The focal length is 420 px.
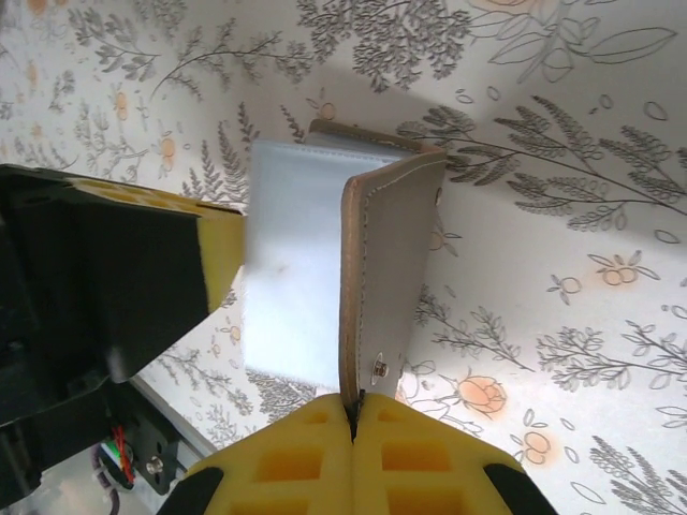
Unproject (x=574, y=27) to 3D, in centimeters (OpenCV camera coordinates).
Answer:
(7.0, -7.0, 12.7)

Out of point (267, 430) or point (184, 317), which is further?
point (184, 317)

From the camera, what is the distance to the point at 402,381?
0.19 m

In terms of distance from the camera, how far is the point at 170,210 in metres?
0.13

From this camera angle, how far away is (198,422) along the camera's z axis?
0.30m

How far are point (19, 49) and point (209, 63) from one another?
250 millimetres

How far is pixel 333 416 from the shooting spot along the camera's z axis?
0.265ft

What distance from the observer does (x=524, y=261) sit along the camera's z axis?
15.0 centimetres

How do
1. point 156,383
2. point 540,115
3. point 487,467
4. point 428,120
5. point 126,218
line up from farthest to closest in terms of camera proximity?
point 156,383, point 428,120, point 540,115, point 126,218, point 487,467

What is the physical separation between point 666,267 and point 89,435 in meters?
0.41

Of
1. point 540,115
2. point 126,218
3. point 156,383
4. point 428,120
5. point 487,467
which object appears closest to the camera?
point 487,467

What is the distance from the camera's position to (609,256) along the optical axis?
13.4cm

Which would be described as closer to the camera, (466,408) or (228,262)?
(228,262)

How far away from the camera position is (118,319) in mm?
123

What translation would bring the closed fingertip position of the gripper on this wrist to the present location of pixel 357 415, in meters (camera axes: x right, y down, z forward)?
(0.001, -0.005, -0.012)

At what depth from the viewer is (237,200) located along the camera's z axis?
231mm

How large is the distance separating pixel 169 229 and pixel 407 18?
0.379 ft

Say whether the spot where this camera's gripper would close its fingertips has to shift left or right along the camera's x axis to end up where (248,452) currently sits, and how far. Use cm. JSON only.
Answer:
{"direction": "left", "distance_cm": 1.7}

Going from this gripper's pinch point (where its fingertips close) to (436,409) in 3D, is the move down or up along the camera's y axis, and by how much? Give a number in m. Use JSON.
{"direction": "down", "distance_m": 0.031}

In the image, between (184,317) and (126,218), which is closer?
(126,218)

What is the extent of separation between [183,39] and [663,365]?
0.27m

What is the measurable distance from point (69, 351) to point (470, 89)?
0.511 ft

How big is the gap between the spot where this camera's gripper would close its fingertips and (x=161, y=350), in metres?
0.08

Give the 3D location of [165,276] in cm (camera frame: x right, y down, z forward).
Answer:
(-5.6, 0.6, 13.0)

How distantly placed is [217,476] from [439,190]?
126mm

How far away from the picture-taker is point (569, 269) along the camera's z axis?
14.1cm

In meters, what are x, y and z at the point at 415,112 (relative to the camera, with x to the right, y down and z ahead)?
(0.027, -0.056, 0.162)
